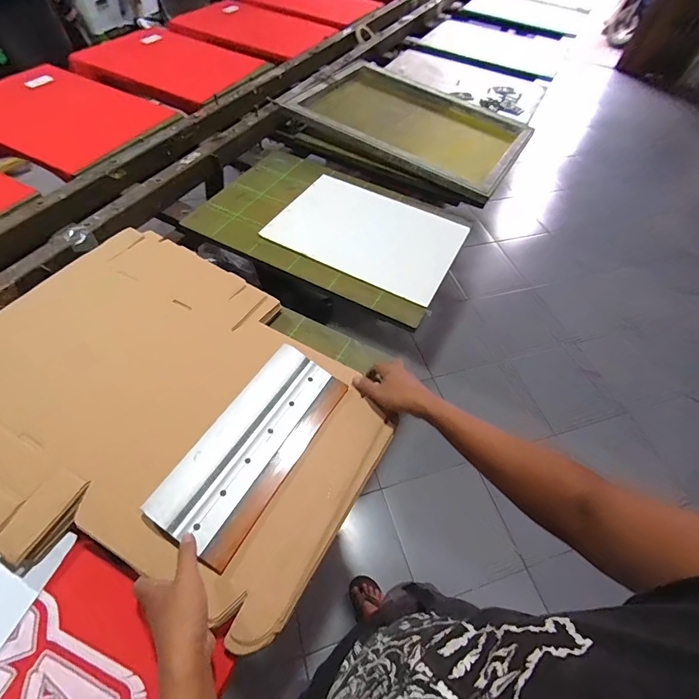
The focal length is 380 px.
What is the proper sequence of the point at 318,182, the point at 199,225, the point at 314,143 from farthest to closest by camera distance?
the point at 314,143 → the point at 318,182 → the point at 199,225

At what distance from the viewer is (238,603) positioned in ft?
1.48

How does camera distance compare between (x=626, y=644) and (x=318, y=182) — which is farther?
(x=318, y=182)

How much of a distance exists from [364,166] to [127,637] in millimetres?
1146

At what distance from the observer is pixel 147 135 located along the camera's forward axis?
104.8 centimetres

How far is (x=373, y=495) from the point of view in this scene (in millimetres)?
1455

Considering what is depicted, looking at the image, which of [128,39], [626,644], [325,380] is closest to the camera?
[626,644]

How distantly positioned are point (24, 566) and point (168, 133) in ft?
3.33

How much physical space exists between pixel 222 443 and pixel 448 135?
1.22m

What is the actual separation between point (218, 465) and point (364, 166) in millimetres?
949

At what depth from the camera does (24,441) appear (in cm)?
52.3

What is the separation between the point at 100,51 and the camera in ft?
4.67

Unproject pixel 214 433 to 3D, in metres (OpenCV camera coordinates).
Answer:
(-0.188, 0.116, 0.533)

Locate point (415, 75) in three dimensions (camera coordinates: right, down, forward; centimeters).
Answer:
(25.3, -105.0, 146.6)

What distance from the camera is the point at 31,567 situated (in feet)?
1.57

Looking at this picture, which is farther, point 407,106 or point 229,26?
point 229,26

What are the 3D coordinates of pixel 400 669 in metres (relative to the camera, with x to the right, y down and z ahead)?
(0.043, 0.269, 0.321)

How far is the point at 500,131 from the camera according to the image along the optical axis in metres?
1.18

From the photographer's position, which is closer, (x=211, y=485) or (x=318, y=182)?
(x=211, y=485)

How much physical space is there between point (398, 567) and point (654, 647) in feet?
3.98

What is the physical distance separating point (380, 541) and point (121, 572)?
3.366ft

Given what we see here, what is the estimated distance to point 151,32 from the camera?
147.6cm

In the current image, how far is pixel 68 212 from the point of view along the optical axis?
0.85 metres
